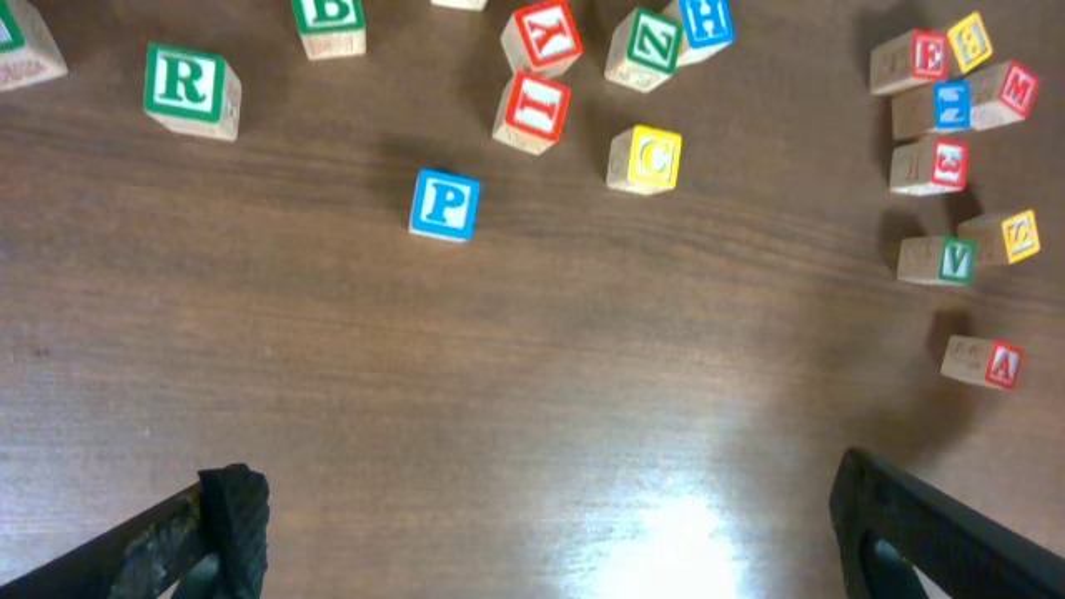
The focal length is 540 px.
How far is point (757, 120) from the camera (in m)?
0.35
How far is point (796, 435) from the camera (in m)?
0.37
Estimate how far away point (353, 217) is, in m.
0.28
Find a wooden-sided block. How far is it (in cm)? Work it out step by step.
Pixel: (541, 39)
Opposite edges: (507, 53), (576, 29)
Span in pixels = √((576 − 507)² + (53 − 29)²) = 73 px
True span ≈ 3.9 cm
Distance from the camera = focal length × true span / span in pixels = 540 × 3.9 / 73 = 28.8 cm
